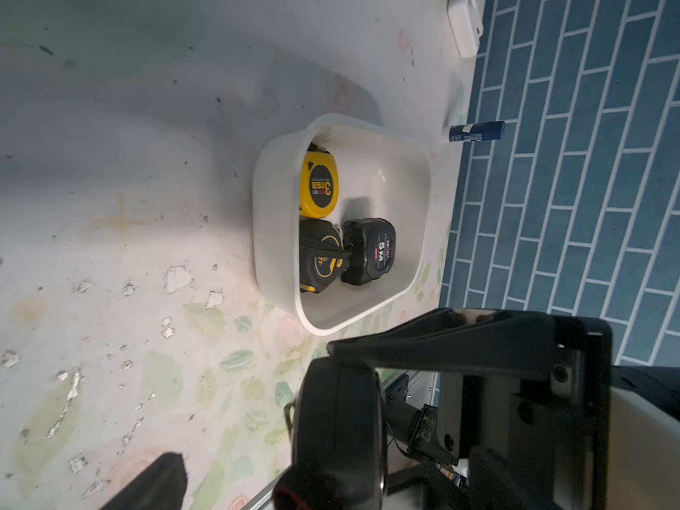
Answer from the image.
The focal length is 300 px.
For the fingers to line up with the yellow case at (319, 174), the hand should shift 0.2 inches left.
The remaining forward travel before the fingers are even with the yellow case at (319, 174) is 8.4 inches.
